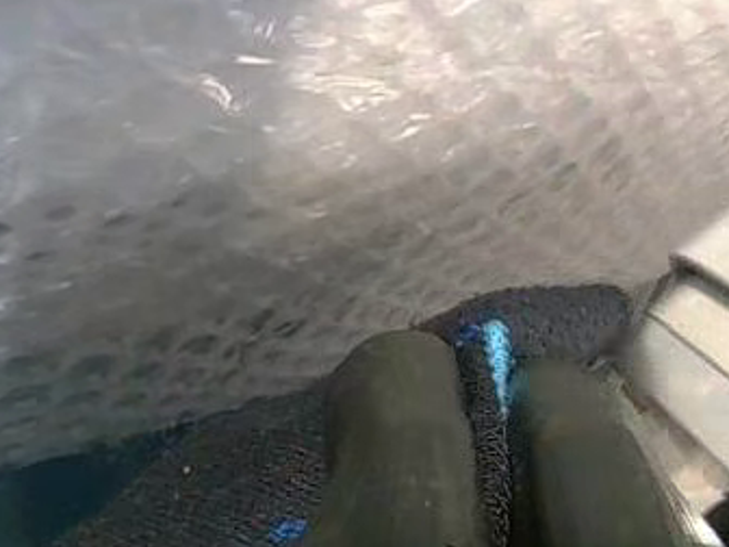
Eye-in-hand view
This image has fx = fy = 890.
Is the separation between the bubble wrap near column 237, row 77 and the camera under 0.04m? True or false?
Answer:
False
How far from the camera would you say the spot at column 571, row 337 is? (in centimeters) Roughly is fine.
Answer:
11cm
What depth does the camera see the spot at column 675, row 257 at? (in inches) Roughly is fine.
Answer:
4in
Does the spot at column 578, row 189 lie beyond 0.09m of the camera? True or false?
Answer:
True
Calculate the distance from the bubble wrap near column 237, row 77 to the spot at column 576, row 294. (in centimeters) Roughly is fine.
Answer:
5cm
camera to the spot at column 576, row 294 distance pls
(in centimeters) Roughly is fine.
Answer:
12cm
